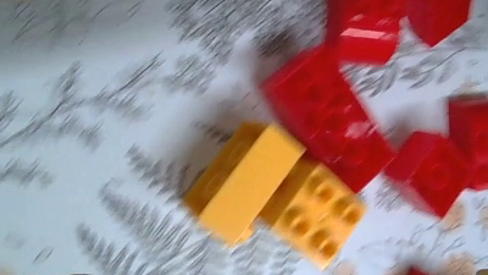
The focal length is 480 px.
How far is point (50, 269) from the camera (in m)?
0.190
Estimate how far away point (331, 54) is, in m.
0.207
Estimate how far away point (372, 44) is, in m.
0.223
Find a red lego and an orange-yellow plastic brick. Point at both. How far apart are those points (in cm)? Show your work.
Red lego: at (312, 99), depth ≈ 20.7 cm
Orange-yellow plastic brick: at (233, 188), depth ≈ 18.4 cm
Gap in the image plane ≈ 4.8 cm
Depth gap = 20.7 - 18.4 = 2.3 cm
Straight-line distance = sqrt(gap in the image plane^2 + depth gap^2) = sqrt(4.8^2 + 2.3^2) = 5.3 cm
